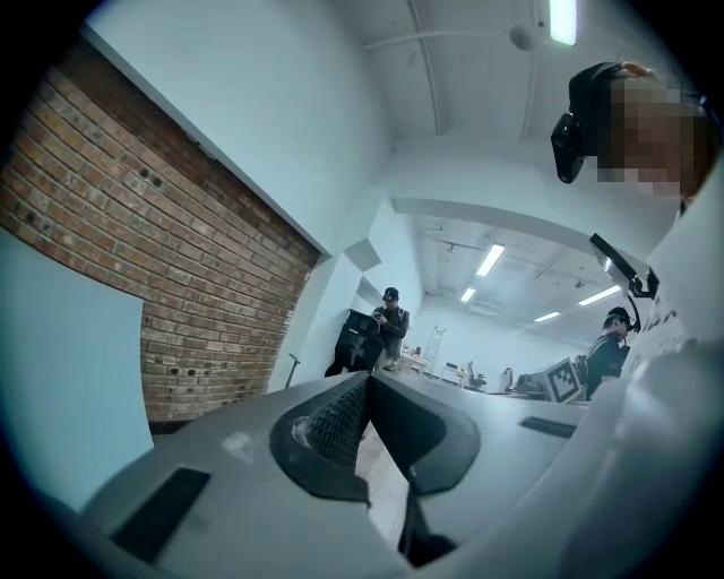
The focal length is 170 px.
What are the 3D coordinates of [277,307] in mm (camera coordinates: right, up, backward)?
(-599, -117, -1087)

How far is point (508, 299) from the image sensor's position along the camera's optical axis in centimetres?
441.6

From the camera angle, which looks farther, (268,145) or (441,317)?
(441,317)

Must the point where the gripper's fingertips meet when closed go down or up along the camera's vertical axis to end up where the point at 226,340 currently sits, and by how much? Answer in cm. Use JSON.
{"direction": "down", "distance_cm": 23.7}

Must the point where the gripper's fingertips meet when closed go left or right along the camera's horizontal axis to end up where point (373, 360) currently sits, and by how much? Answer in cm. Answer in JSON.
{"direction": "right", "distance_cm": 6.1}

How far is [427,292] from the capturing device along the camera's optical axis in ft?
19.82

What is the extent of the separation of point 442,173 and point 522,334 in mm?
6214

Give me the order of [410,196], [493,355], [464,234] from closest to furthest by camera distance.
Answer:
[410,196], [464,234], [493,355]

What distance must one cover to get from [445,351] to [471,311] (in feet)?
5.40

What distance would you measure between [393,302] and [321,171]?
1523 millimetres

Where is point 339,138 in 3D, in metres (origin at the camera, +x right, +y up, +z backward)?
(-0.182, 1.067, -0.965)

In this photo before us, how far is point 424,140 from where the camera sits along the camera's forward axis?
1519 millimetres

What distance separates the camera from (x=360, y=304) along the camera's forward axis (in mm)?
2198

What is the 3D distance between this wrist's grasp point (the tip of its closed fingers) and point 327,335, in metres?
1.32

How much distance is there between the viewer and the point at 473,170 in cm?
120.6

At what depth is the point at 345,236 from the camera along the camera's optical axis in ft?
4.20

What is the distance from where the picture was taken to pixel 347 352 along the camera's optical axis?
1.51 m

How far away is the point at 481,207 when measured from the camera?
3.657 ft

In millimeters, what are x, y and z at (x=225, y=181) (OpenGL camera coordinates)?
(-661, 513, -593)

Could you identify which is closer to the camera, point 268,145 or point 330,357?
point 268,145

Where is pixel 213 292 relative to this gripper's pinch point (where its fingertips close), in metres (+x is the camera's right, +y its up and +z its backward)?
(-0.770, 0.041, -0.580)

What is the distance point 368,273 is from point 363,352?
0.82 m

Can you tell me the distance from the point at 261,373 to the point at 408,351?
302.6 cm

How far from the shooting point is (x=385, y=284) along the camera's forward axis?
2367mm

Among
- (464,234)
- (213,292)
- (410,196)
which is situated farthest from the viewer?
(464,234)

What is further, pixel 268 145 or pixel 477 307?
pixel 477 307

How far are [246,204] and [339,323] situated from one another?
112.6 cm
